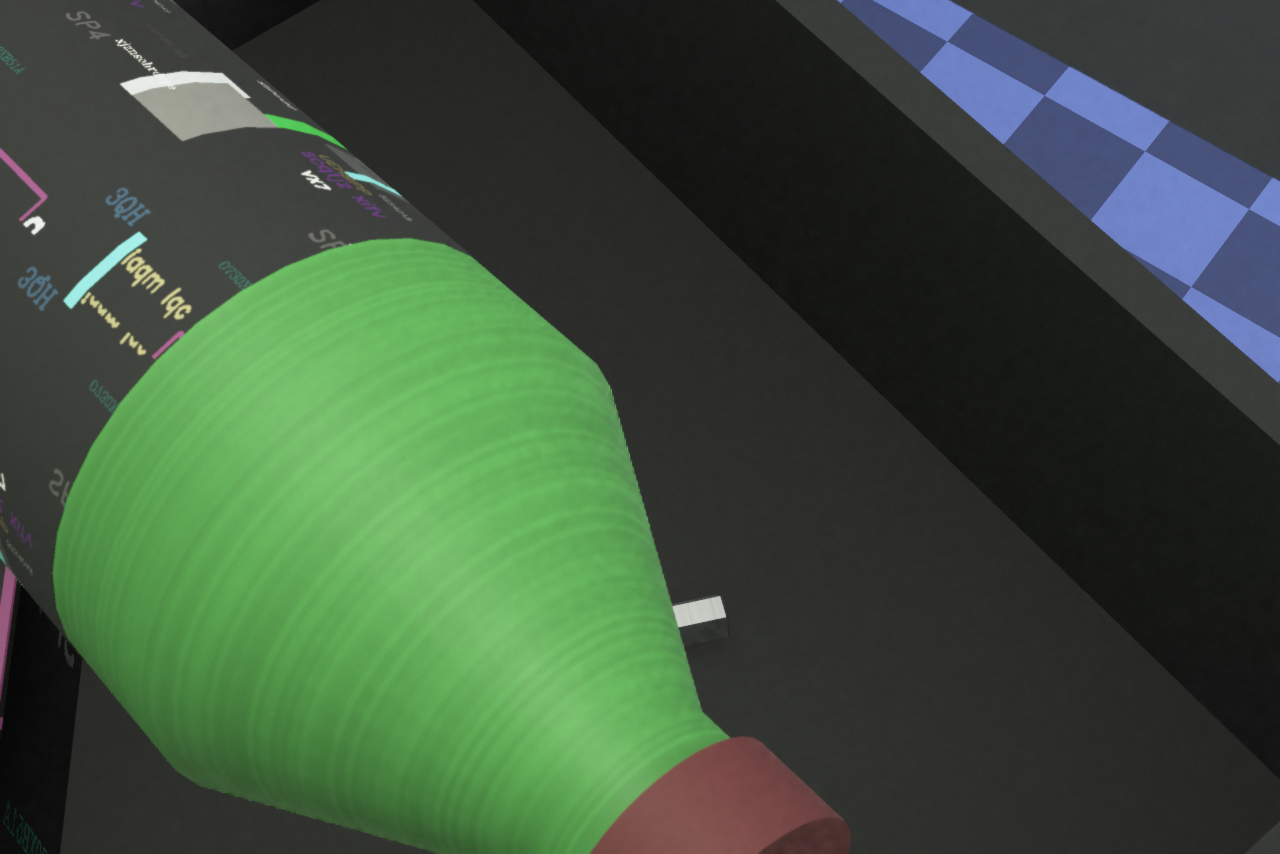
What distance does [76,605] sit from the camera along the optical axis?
0.750 feet

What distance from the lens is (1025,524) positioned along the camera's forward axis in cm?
34.8

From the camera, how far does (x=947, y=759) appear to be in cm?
32.8

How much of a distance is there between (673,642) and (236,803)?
125 millimetres

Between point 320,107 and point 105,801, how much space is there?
14.5cm

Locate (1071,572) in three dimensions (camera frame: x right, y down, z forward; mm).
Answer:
(74, 25, 344)

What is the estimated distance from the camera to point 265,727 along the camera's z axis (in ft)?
0.714

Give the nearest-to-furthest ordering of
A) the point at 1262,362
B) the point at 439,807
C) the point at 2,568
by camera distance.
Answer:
the point at 439,807 < the point at 2,568 < the point at 1262,362

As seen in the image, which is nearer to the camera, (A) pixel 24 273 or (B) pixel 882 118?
(A) pixel 24 273

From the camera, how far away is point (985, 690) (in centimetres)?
33.4

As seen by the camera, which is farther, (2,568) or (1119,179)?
(1119,179)

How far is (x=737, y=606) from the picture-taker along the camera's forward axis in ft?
1.120

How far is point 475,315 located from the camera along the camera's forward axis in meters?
0.228

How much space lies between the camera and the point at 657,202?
15.14 inches

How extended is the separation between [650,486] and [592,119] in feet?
0.273

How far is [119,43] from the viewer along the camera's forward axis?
10.11 inches

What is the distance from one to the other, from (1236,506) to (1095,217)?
10.9 cm

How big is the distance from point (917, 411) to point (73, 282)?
17.1 centimetres

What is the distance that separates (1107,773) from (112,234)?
7.29 inches

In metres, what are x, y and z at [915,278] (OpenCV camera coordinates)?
(0.045, -0.024, 0.330)

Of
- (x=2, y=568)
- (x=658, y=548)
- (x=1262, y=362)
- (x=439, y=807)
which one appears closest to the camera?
(x=439, y=807)

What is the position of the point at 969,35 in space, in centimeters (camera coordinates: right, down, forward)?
(6.8, -8.1, 41.2)

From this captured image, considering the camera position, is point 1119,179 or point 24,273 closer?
point 24,273
